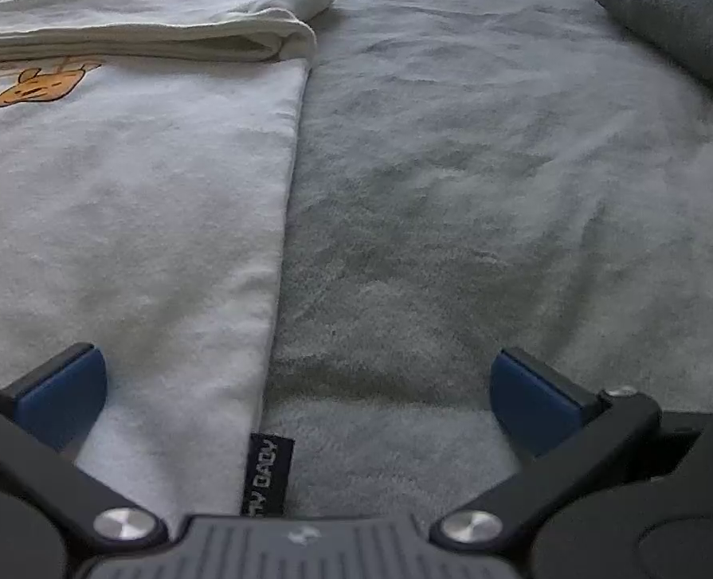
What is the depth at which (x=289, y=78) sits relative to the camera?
0.804 ft

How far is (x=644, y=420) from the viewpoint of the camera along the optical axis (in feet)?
0.266

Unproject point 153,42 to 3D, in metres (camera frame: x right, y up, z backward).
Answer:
(-0.102, 0.124, -0.267)

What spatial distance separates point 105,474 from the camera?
0.361ft

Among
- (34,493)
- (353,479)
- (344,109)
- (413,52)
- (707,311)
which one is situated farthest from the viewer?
(413,52)

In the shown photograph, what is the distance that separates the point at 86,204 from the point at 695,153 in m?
0.252

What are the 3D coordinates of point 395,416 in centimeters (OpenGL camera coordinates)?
(0.9, -2.9, -13.1)

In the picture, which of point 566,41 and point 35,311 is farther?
point 566,41

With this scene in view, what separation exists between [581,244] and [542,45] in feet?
0.633

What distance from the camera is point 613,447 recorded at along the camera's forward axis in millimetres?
76

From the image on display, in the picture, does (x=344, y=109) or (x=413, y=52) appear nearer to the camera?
(x=344, y=109)

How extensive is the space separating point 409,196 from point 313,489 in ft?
0.356

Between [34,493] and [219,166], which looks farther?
[219,166]

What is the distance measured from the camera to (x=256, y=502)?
11.1 cm

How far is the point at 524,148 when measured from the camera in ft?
0.739

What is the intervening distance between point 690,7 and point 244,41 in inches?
10.53

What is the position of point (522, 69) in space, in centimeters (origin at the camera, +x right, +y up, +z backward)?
(9.0, 11.3, -28.9)

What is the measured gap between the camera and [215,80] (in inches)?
9.57

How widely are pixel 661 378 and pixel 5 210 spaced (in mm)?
203

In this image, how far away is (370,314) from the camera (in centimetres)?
15.3

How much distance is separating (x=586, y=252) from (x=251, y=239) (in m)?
0.103

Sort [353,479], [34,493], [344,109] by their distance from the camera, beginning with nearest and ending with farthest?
[34,493] → [353,479] → [344,109]

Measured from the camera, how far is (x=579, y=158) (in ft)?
0.725
